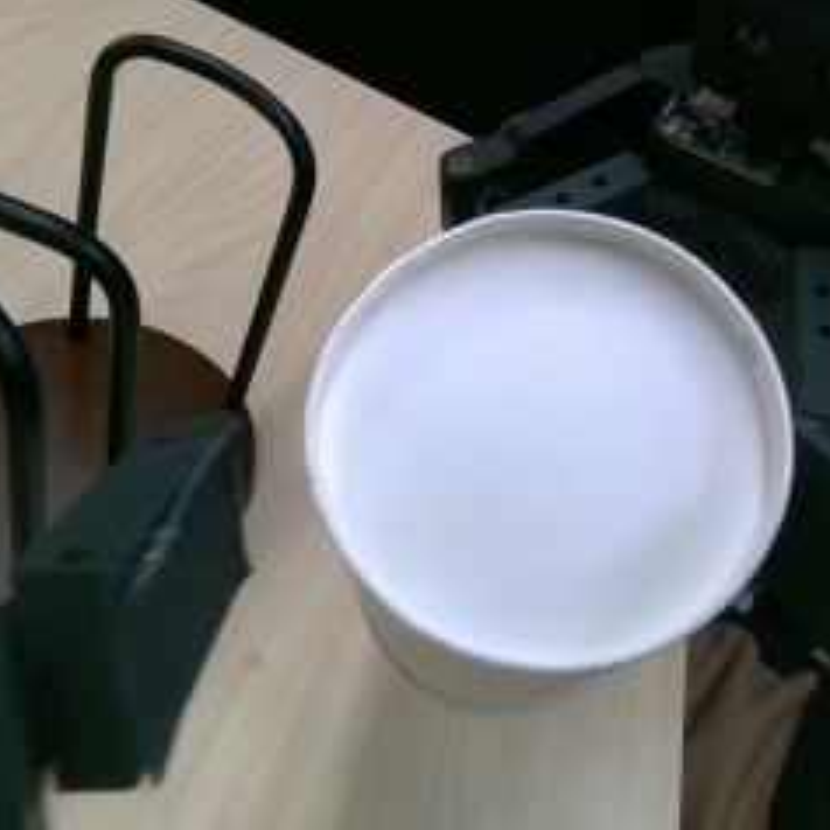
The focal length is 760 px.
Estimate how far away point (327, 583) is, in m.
0.259
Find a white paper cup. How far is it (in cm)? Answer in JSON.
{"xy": [551, 415], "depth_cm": 8.5}
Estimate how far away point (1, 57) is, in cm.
38.9
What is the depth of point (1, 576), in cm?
21.2
